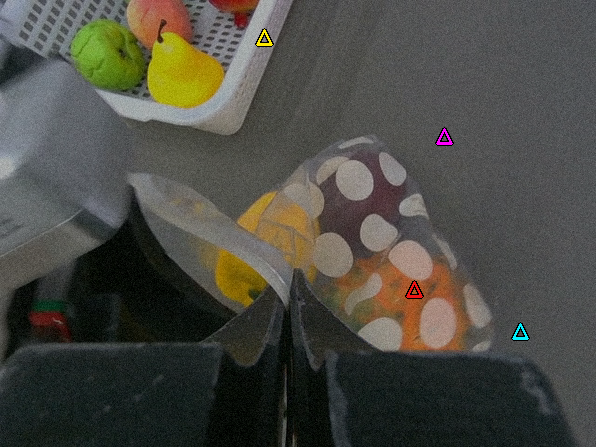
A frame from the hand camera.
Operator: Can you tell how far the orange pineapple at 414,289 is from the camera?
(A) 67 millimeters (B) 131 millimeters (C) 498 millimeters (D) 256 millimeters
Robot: (D)
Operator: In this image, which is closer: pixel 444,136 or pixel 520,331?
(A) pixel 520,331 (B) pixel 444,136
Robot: (A)
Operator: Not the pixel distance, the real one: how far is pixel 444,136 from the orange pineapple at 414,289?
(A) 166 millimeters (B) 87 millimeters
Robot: (A)
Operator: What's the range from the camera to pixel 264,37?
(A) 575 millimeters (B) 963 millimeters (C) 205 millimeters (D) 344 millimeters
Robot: (D)
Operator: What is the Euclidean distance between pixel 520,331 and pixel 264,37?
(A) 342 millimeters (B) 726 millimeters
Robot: (A)
